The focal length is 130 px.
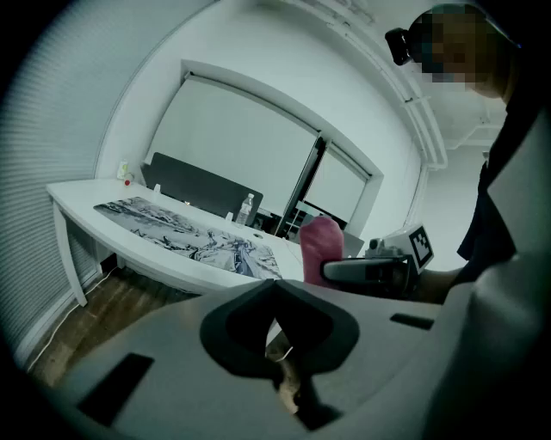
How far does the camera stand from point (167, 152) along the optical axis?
0.791 metres

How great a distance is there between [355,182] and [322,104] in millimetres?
915

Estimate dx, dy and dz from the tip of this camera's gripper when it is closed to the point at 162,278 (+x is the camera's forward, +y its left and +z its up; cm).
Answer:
(16.3, 31.9, -11.4)

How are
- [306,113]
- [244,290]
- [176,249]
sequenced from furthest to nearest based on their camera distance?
[306,113] → [176,249] → [244,290]

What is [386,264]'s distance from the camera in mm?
136

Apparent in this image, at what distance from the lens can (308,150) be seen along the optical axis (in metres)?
1.068

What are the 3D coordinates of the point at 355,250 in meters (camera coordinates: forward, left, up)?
(1.225, -0.846, -0.350)

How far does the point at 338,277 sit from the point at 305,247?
0.192ft

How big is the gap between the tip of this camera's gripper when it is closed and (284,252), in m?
0.660

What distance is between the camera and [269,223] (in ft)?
4.257

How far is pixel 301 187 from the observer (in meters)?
1.209

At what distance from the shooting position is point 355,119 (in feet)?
3.109

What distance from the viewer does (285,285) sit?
0.299 ft

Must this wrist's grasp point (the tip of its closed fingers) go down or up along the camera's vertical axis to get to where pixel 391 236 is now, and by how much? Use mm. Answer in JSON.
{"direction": "up", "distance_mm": 22}

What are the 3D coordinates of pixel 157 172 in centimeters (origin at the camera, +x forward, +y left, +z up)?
(65.9, 76.8, 29.8)

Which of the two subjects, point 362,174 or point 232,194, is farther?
point 362,174

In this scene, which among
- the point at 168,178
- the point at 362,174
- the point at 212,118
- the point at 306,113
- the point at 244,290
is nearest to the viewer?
the point at 244,290

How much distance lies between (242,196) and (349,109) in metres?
1.276

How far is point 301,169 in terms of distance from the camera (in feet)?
3.610

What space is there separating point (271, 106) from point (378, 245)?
1.215 metres

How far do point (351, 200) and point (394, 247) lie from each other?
56.95 inches

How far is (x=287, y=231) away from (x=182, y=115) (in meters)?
1.379

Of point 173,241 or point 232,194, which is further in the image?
point 232,194

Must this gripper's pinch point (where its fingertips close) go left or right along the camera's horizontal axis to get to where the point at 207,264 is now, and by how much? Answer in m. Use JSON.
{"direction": "left", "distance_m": 0.219}

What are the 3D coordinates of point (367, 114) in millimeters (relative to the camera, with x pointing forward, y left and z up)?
(970, -959, 1074)

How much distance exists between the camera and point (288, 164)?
3.477 feet

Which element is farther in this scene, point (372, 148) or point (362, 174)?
point (362, 174)
